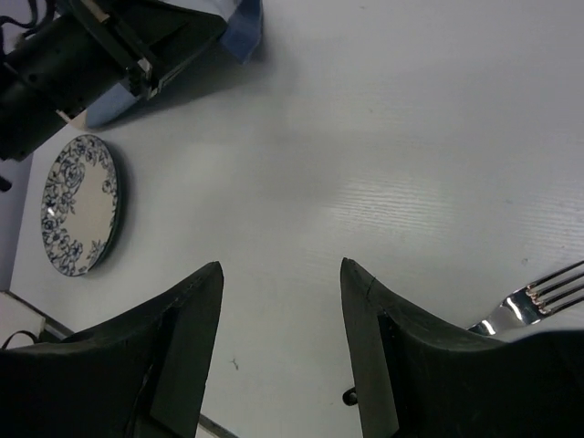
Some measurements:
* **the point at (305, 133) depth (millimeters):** 358
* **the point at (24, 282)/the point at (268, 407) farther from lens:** point at (24, 282)
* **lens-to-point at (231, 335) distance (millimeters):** 391
